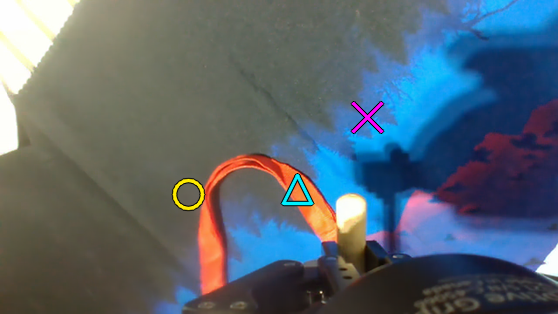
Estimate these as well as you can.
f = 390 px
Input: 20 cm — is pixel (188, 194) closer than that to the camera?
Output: No
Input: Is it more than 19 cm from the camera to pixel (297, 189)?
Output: Yes
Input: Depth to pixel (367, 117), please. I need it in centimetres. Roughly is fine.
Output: 34
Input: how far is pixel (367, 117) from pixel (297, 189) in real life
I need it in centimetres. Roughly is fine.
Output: 9
